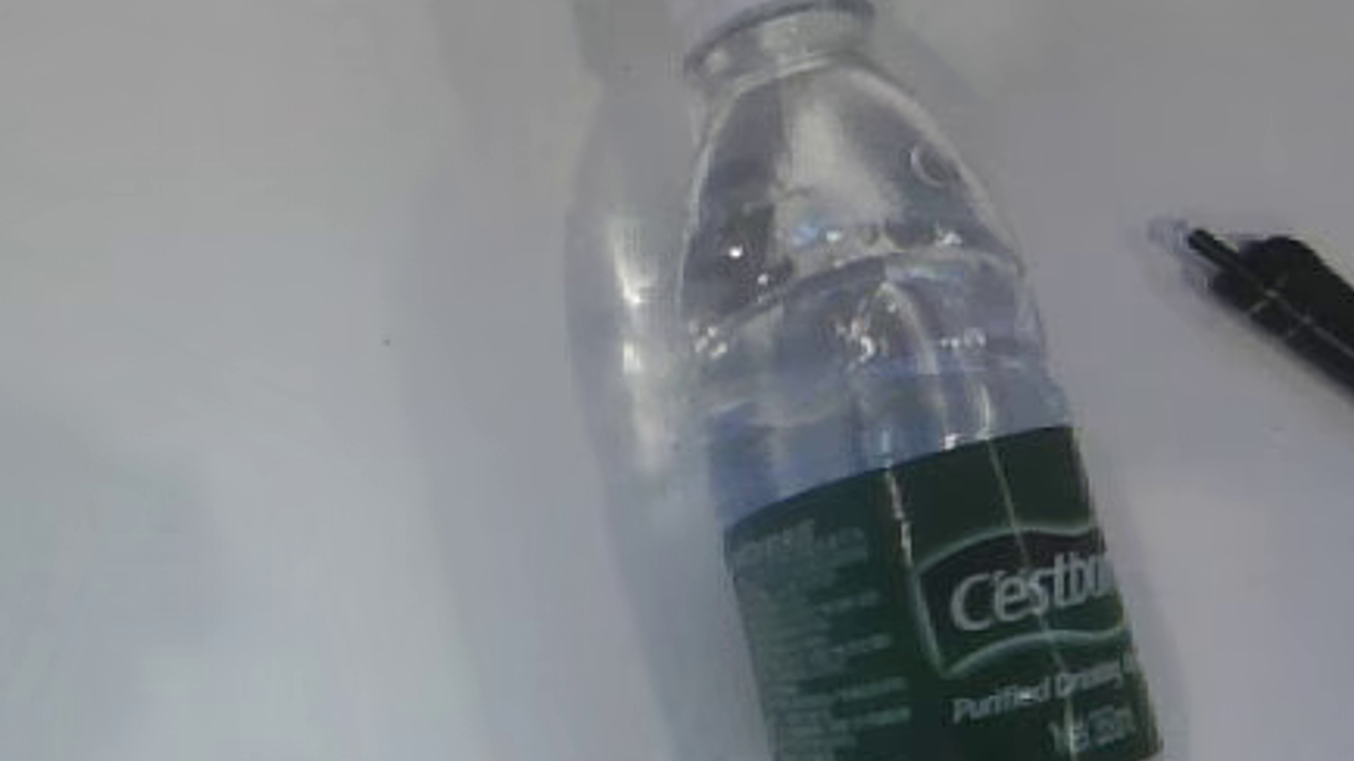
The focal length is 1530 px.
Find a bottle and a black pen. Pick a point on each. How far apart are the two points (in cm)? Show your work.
Bottle: at (946, 668), depth ≈ 23.0 cm
Black pen: at (1274, 279), depth ≈ 28.2 cm
Offset in the image plane ≈ 10.1 cm
Depth offset = 28.2 - 23.0 = 5.2 cm
Total distance = √(offset in the image plane² + depth offset²) = √(10.1² + 5.2²) = 11.4 cm
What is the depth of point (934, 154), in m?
0.24
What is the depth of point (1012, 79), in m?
0.29
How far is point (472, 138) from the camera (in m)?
0.29
